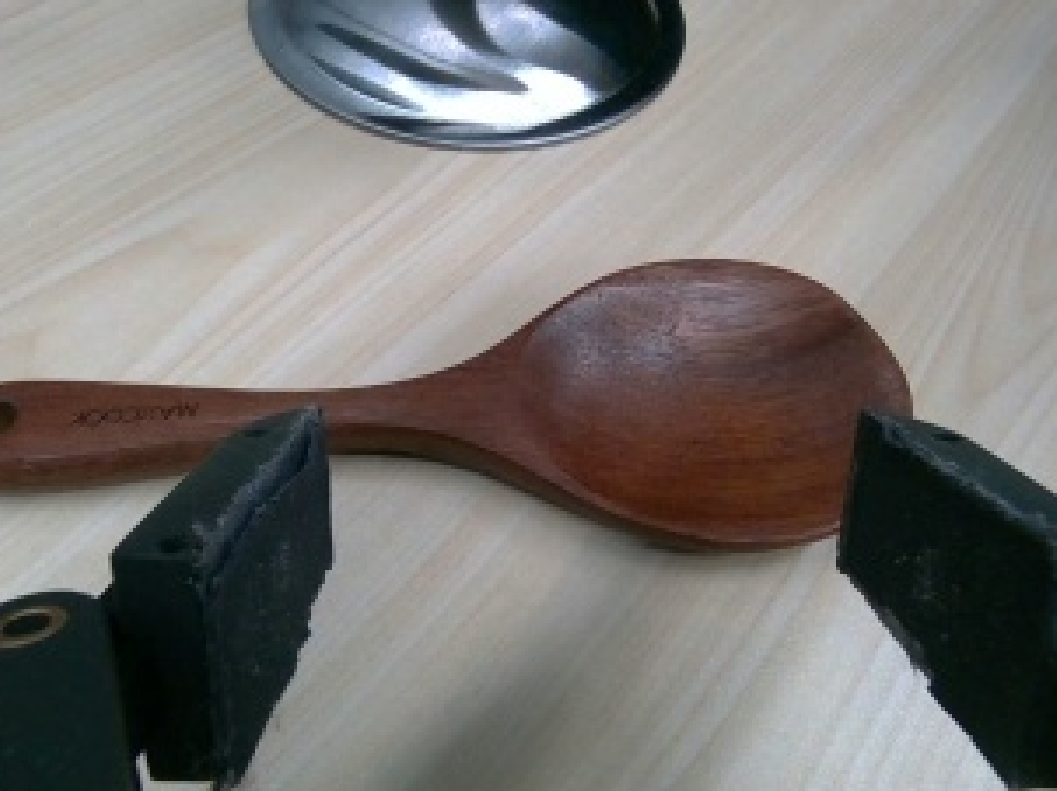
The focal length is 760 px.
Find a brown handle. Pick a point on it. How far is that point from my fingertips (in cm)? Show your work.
Where the fingertips would meet: at (586, 460), depth ≈ 11.4 cm
Brown handle: at (50, 435), depth ≈ 15.7 cm
Forward = object depth − fingertip depth = 15.7 − 11.4 = 4.3 cm
Right of the fingertips ≈ -10.8 cm
Down from the fingertips ≈ -0.2 cm
Total distance = √(forward² + right² + down²) = √(4.3² + (-10.8)² + (-0.2)²) = 11.6 cm
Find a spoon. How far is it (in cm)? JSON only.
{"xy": [663, 407], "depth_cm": 18.0}
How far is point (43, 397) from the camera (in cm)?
16.2
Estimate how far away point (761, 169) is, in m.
0.24
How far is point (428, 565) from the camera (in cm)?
16.3
